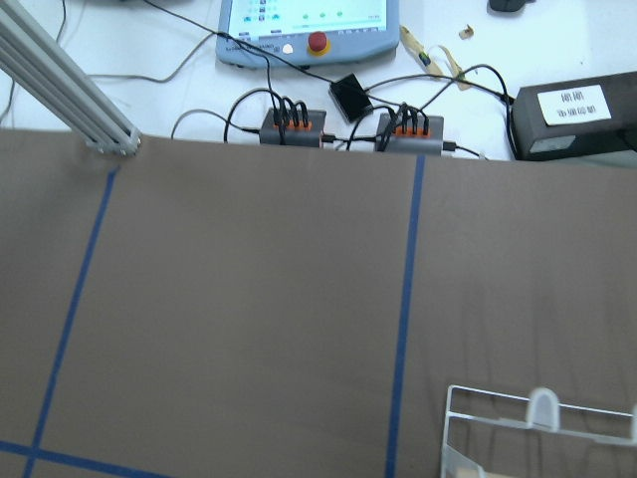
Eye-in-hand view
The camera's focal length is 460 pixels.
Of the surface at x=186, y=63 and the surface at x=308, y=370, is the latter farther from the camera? nope
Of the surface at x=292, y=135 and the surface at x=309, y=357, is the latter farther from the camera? nope
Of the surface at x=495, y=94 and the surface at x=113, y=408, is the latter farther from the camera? nope
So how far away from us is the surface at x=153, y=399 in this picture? 20.2 inches
